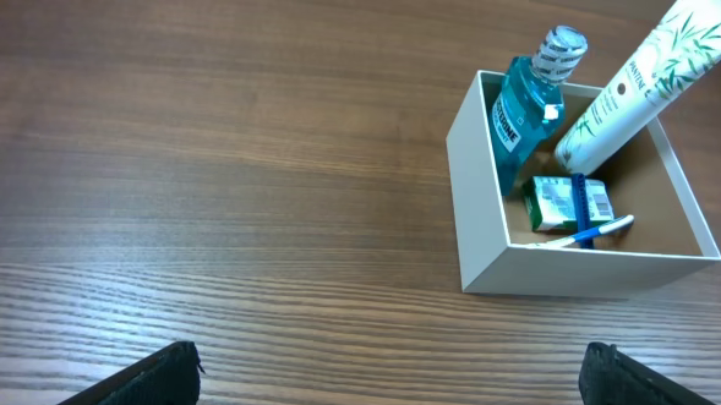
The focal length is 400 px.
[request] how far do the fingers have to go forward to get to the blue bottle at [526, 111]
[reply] Approx. 263 mm.
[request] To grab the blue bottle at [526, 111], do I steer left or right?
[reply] Confirmed: right.
